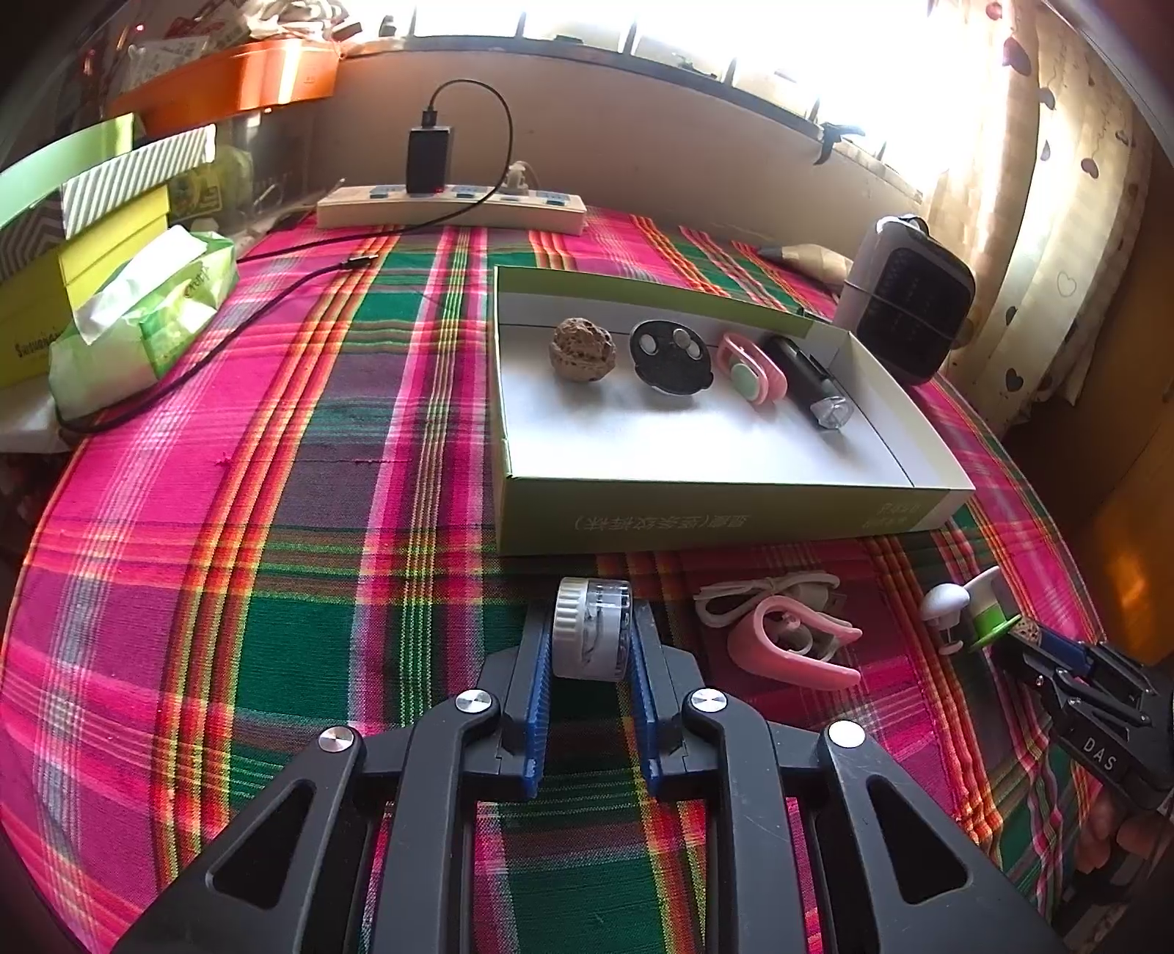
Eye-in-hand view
<question>In a pixel editor, which arrow, left or right, would you hold to drag a marker placed on the white power strip over to the bumpy brown nut at pixel (580, 349)? Answer in JSON.</question>
<answer>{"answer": "right"}</answer>
<question>From the camera's view, which of left or right makes the statement 'the white power strip lies to the ___ of the bumpy brown nut at pixel (580, 349)' untrue? Answer in JSON.</question>
<answer>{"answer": "right"}</answer>
<question>Suppose the white power strip were placed in the bumpy brown nut at pixel (580, 349)'s spot. Would it appear smaller in the camera image than it does now? Answer in JSON.</question>
<answer>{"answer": "no"}</answer>
<question>If you slide a card upward over the picture from the bottom, which of the bumpy brown nut at pixel (580, 349) or the white power strip disappears sooner? Answer in JSON.</question>
<answer>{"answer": "the bumpy brown nut"}</answer>
